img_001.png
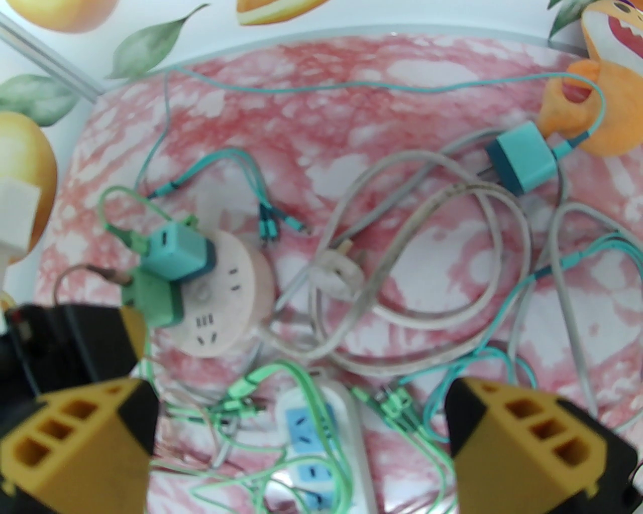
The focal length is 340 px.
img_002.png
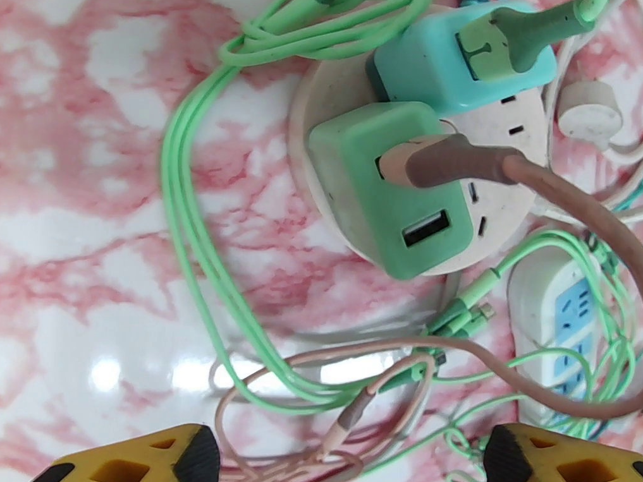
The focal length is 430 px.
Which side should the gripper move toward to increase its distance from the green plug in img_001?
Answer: right
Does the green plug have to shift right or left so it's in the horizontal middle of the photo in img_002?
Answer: left
